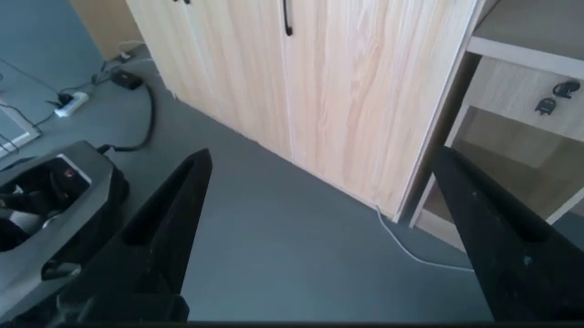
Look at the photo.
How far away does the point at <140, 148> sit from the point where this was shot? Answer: 126.0 cm
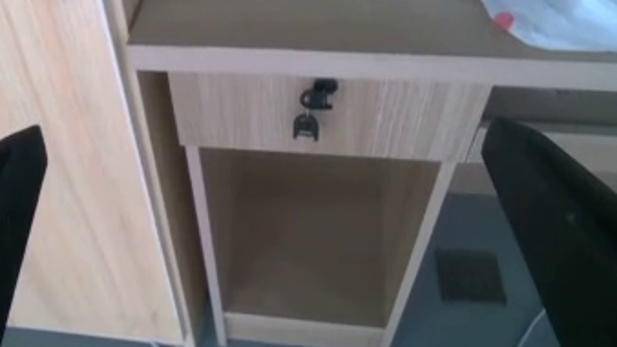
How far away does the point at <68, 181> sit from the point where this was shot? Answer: 63.9 cm
